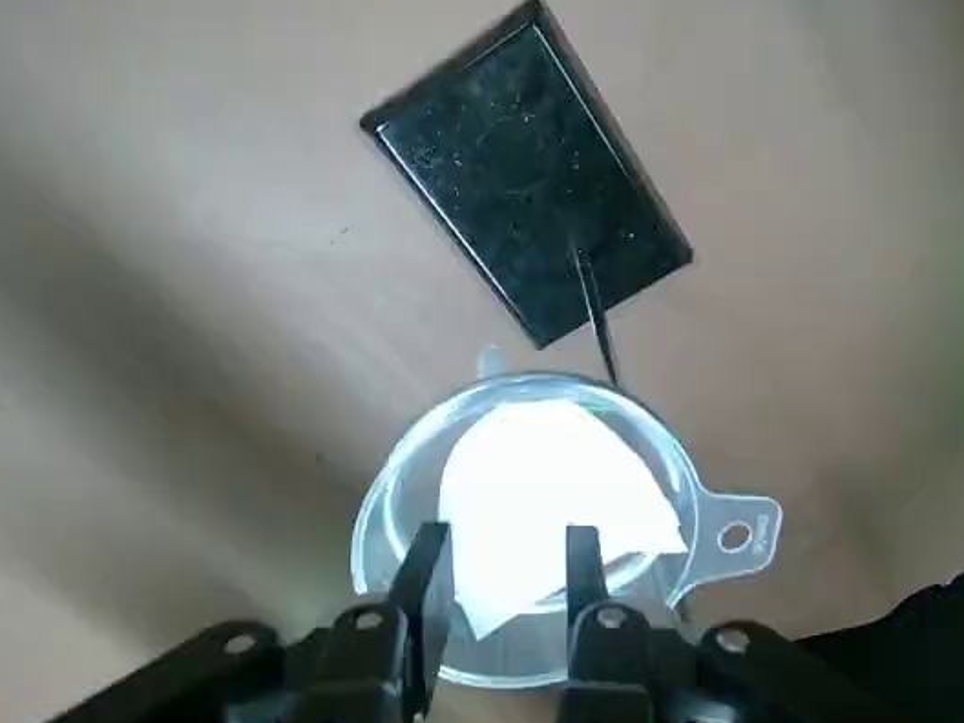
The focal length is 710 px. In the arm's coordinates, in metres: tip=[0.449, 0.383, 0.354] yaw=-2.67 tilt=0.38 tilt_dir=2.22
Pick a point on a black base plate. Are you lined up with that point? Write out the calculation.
Black base plate: pixel (502, 137)
Where the gripper would land: (512, 522)
Error right in the picture ≈ 0.001 m
Error up in the picture ≈ 0.007 m
Picture right, in the arm's axes = (cos(yaw), sin(yaw)) = (cos(-2.67), sin(-2.67)) = (-0.891, -0.454)
Picture up, in the arm's axes = (-sin(yaw), cos(yaw)) = (0.454, -0.891)
Move = error right × picture right + error up × picture up = 0.001 × (-0.891, -0.454) + 0.007 × (0.454, -0.891) = (0.002, -0.007) m
Goal = tip + move = (0.449, 0.383) + (0.002, -0.007) = (0.451, 0.376) m
Length of the move = √(0.002² + (-0.007)²) = 0.007 m
Lined up (within 0.02 m)? 0.007 < 0.02, so yes
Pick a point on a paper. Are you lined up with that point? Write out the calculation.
Paper: pixel (539, 466)
Where the gripper would land: (512, 522)
Error right in the picture ≈ 0.007 m
Error up in the picture ≈ 0.011 m
Picture right, in the arm's axes = (cos(yaw), sin(yaw)) = (cos(-2.67), sin(-2.67)) = (-0.891, -0.454)
Picture up, in the arm's axes = (-sin(yaw), cos(yaw)) = (0.454, -0.891)
Move = error right × picture right + error up × picture up = 0.007 × (-0.891, -0.454) + 0.011 × (0.454, -0.891) = (-0.001, -0.013) m
Goal = tip + move = (0.449, 0.383) + (-0.001, -0.013) = (0.448, 0.370) m
Length of the move = √((-0.001)² + (-0.013)²) = 0.013 m
Lined up (within 0.02 m)? 0.013 < 0.02, so yes
